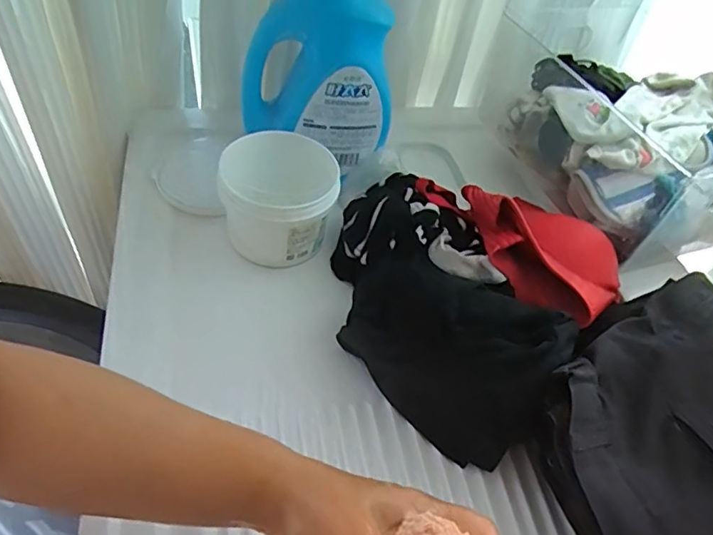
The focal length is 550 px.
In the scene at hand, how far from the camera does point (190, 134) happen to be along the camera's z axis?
75.4cm

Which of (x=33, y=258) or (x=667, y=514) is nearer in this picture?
(x=667, y=514)

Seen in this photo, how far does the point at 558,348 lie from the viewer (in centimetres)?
45.3

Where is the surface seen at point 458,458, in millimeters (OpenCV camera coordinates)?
(88, 165, 481)

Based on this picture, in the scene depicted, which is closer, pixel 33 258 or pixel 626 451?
pixel 626 451

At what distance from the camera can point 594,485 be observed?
1.356 feet

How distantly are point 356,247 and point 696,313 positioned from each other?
31.5 centimetres

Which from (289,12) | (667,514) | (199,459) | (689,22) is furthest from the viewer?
(689,22)

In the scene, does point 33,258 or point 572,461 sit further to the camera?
point 33,258

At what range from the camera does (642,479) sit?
42.3 cm

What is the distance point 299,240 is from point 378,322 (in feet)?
0.456

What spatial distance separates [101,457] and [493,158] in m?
0.663

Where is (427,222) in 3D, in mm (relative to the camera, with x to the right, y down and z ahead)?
(74, -47, 581)

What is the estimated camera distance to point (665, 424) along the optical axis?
0.449 meters

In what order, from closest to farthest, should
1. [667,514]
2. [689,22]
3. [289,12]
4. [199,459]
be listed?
[199,459], [667,514], [289,12], [689,22]

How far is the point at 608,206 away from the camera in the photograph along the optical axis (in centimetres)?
60.4

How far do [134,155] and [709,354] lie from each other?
2.313ft

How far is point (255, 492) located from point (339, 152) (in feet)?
1.448

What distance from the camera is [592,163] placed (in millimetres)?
603

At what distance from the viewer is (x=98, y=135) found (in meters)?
0.680

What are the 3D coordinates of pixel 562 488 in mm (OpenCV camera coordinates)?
(156, 168, 425)

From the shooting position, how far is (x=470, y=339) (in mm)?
439

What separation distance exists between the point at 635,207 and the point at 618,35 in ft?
1.091
